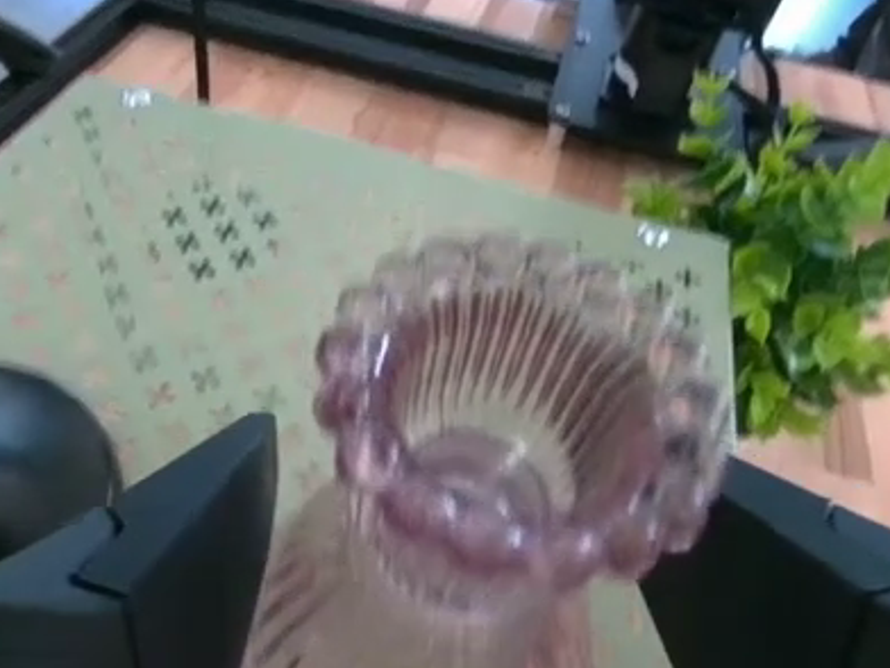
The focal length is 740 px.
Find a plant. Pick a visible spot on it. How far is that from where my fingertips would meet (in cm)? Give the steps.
Where the fingertips would meet: pixel (447, 452), depth ≈ 11.0 cm
Plant: pixel (795, 210), depth ≈ 22.7 cm
Ahead = object depth − fingertip depth = 22.7 − 11.0 = 11.7 cm
Right of the fingertips ≈ 11.9 cm
Down from the fingertips ≈ -5.4 cm
Distance = √(ahead² + right² + down²) = √(11.7² + 11.9² + (-5.4)²) = 17.5 cm
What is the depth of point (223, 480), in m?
0.082
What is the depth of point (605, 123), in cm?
47.4
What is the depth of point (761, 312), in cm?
20.5
